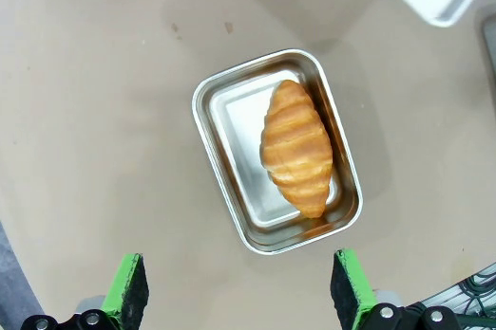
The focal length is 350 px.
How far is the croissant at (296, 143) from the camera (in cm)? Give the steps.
True size ≈ 12.7 cm
Endpoints: (296, 83), (296, 208)
Size in the image = 208 − 83 = 125 px
Depth = focal length × true size / size in the image = 350 × 12.7 / 125 = 35.6 cm
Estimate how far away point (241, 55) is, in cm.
35.4
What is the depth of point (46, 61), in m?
0.364
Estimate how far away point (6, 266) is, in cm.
131.5
